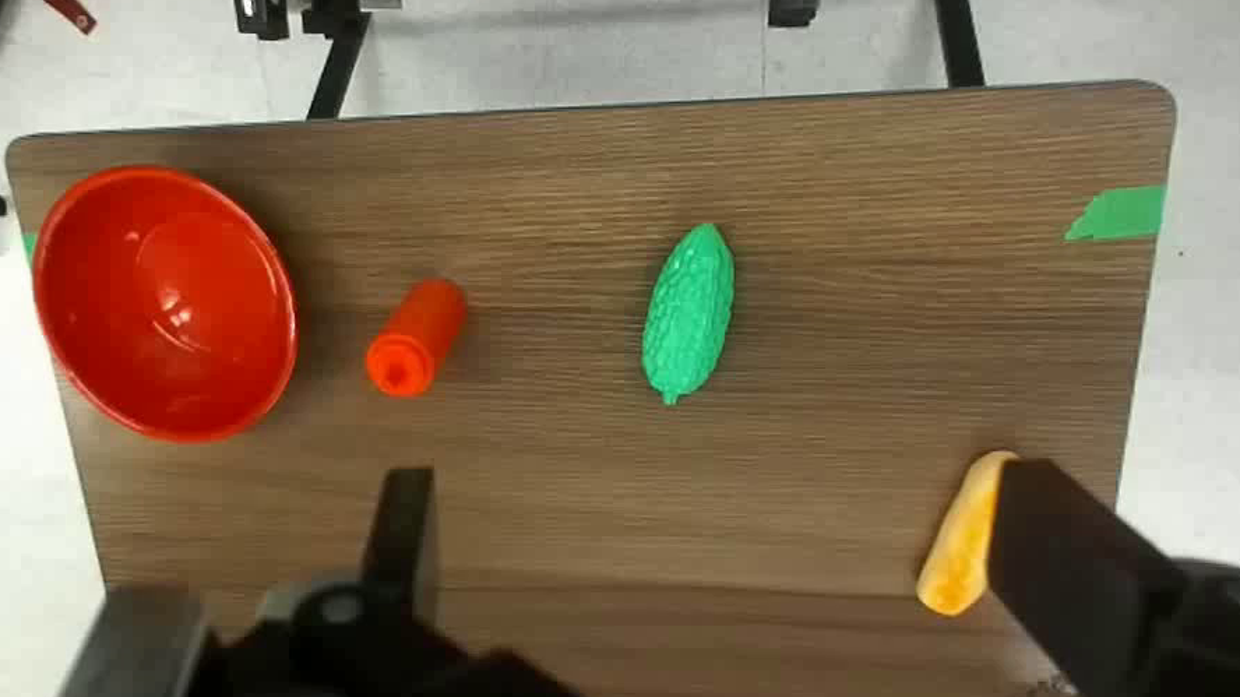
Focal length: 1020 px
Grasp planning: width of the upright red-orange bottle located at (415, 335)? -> ~0.036 meters
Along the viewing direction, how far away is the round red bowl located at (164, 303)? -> ~0.612 meters
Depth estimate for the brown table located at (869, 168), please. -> ~0.524 meters
